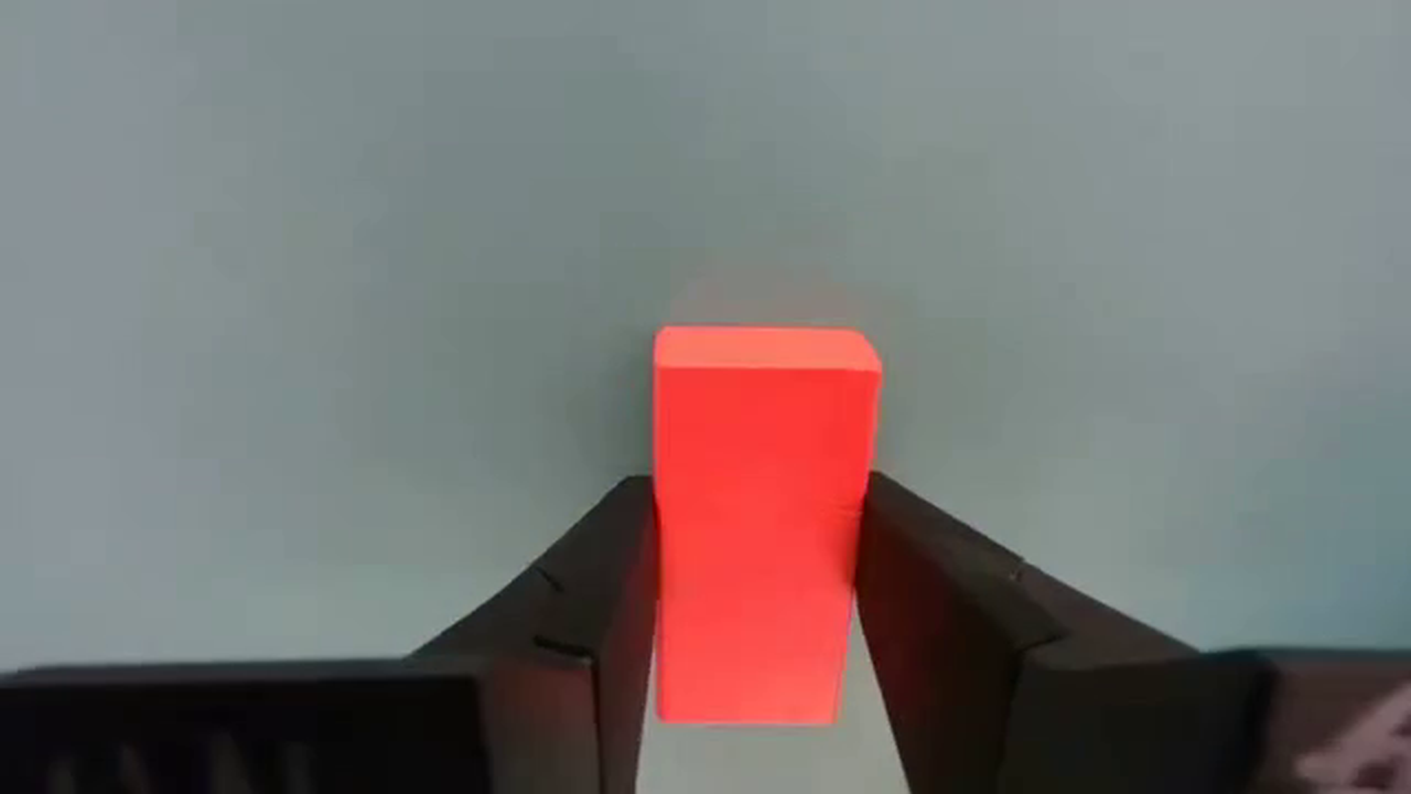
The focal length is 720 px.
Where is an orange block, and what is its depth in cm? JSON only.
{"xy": [766, 389], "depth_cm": 9.0}
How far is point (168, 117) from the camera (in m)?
0.10
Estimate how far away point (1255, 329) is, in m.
0.11
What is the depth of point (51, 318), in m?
0.11
